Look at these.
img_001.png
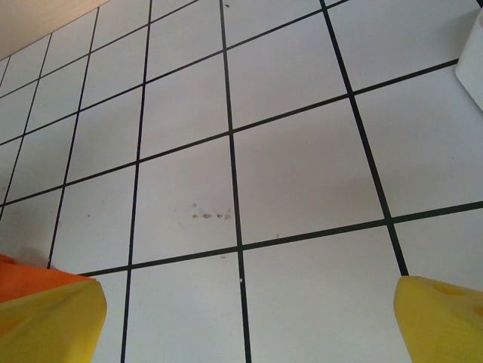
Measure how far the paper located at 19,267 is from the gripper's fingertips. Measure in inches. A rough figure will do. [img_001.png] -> 11
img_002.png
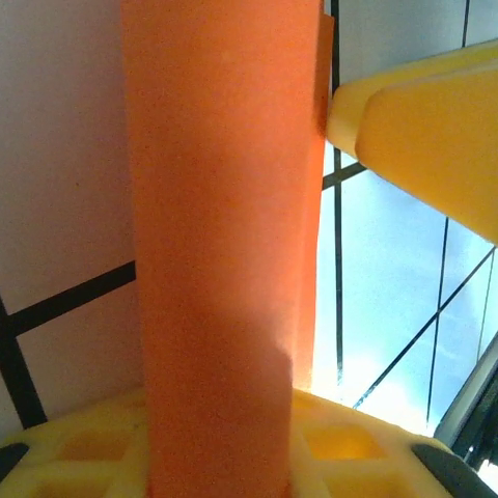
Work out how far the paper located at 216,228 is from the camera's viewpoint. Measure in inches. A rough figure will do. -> 2
